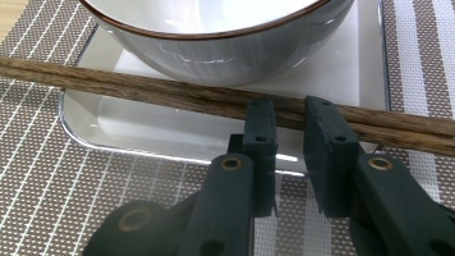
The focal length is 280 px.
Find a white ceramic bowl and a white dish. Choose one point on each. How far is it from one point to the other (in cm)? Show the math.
White ceramic bowl: pixel (221, 14), depth ≈ 13.5 cm
White dish: pixel (113, 124), depth ≈ 14.1 cm
Gap across the image ≈ 7.8 cm
Depth gap = 14.1 - 13.5 = 0.6 cm
Total distance = √(gap across the image² + depth gap²) = √(7.8² + 0.6²) = 7.8 cm
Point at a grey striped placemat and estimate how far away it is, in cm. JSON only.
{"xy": [64, 182], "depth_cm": 13.1}
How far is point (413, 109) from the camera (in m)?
0.136
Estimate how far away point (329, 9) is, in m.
0.085
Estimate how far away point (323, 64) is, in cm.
14.9
